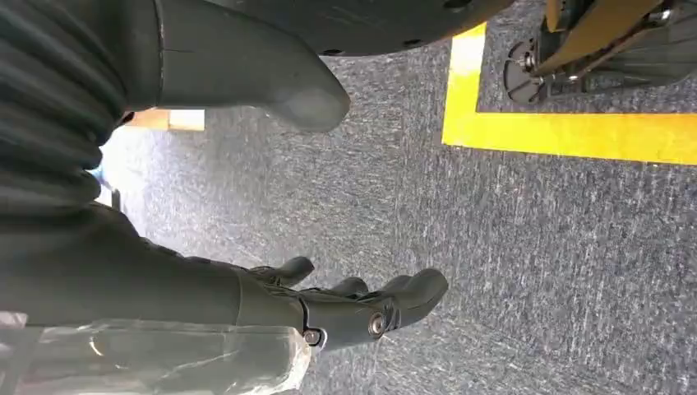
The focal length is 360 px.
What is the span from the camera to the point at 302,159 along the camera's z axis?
3.302 feet

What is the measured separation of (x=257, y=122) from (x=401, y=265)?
0.704 m

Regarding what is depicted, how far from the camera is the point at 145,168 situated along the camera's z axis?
88.72 inches

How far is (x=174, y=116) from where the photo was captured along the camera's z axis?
1.570 meters

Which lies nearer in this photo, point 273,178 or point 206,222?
point 273,178

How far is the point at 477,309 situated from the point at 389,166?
336 millimetres

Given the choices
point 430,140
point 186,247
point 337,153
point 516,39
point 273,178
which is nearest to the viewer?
point 516,39

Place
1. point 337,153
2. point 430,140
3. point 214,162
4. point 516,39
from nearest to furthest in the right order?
point 516,39 → point 430,140 → point 337,153 → point 214,162

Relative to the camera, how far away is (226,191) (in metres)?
1.393

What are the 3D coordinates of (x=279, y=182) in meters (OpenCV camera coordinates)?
(-0.213, -0.055, 1.096)

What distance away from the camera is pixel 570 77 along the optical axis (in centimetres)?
46.9

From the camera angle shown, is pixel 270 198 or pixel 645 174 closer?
pixel 645 174

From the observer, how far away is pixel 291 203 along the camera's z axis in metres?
1.058

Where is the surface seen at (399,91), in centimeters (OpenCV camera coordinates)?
(10.5, -22.7, 74.4)

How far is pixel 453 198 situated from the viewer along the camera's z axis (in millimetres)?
667

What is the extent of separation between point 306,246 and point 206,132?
2.613 ft

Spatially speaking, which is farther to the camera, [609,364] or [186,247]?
[186,247]

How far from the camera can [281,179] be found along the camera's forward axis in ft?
3.576

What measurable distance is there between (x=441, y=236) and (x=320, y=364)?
0.575m

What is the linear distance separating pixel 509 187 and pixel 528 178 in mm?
34

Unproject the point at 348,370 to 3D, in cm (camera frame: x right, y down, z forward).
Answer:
(0.0, 44.8, 93.1)

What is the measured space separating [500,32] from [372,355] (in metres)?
0.735

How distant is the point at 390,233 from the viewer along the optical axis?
784mm
